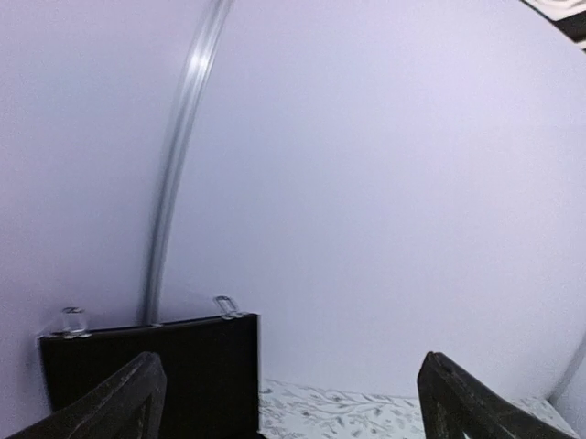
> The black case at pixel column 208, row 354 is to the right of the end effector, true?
no
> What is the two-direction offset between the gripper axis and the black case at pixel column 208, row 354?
left by 108 mm; down by 235 mm
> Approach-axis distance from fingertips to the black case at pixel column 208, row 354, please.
about 193 mm
